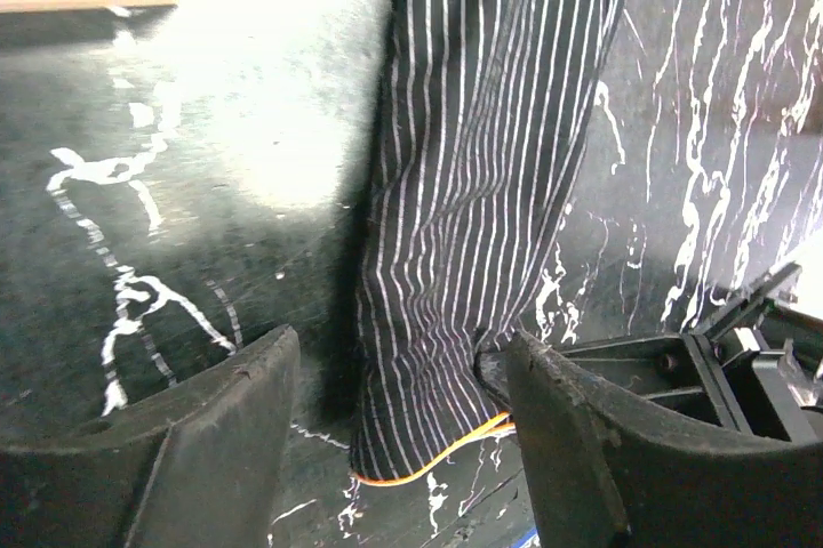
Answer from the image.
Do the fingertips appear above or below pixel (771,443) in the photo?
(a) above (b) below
a
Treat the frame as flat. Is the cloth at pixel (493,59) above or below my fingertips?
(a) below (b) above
b
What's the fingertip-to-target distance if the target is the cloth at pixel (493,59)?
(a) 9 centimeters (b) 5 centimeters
a
